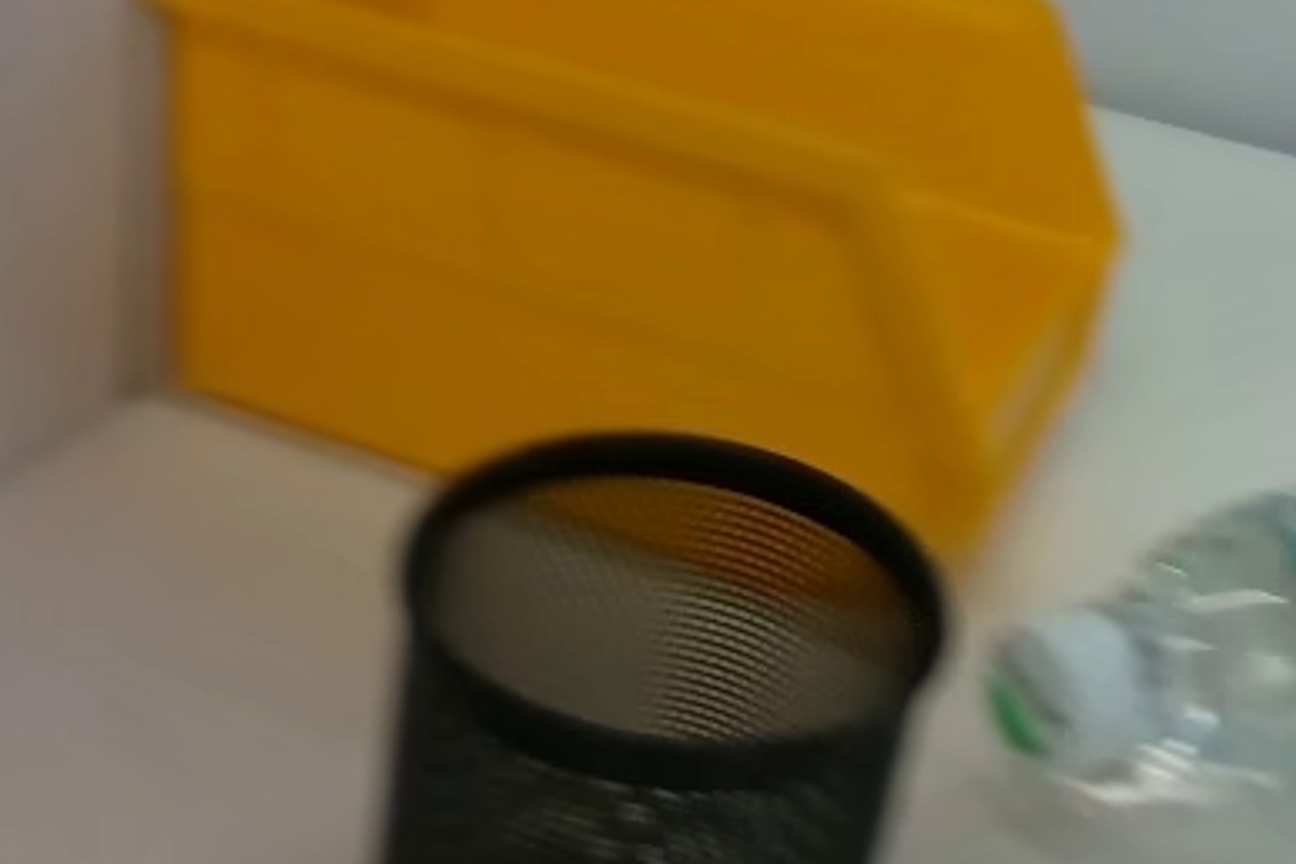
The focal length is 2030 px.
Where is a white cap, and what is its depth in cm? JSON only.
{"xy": [1066, 678], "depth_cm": 39.5}
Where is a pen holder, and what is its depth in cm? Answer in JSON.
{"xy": [671, 637], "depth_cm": 34.0}
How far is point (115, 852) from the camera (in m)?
0.376
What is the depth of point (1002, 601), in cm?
48.6
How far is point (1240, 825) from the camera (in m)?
0.425
